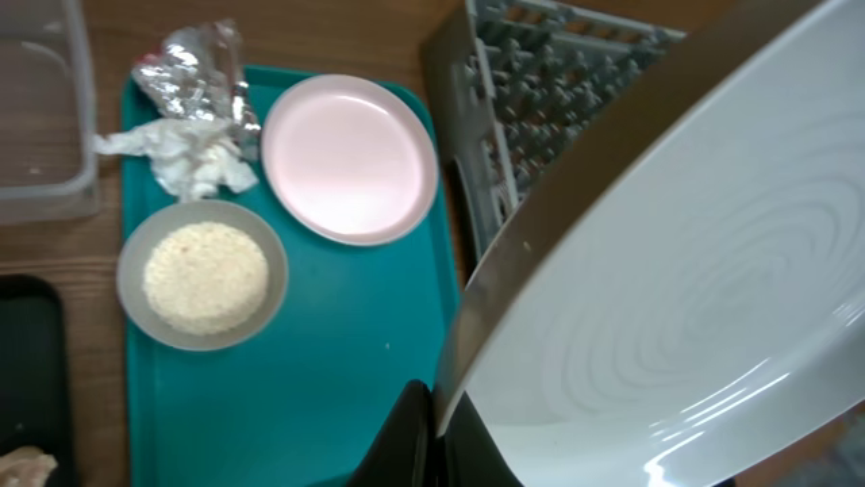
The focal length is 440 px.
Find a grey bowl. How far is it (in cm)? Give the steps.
Pixel: (211, 210)
Edge pixels: (202, 202), (202, 349)
Size in the image = 349 − 202 = 147 px
Real size ≈ 12.0 cm
Depth = focal length × real size ÷ size in the image = 440 × 12.0 ÷ 147 = 35.9 cm
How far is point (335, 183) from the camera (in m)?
0.46
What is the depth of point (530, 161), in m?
0.58
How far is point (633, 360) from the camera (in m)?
0.13
